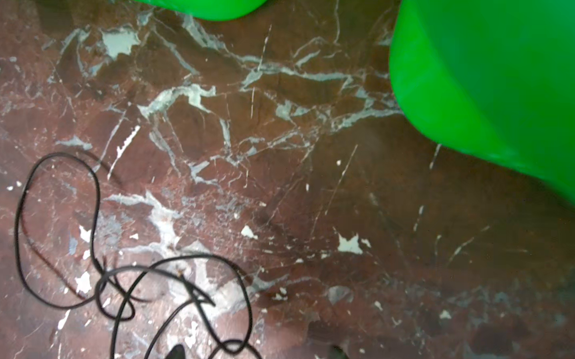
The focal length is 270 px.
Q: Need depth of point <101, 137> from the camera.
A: 0.138 m
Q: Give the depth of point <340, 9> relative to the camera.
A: 0.144 m
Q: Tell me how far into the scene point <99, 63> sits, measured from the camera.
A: 0.142 m
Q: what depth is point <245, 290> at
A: 0.131 m
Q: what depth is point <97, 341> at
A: 0.128 m
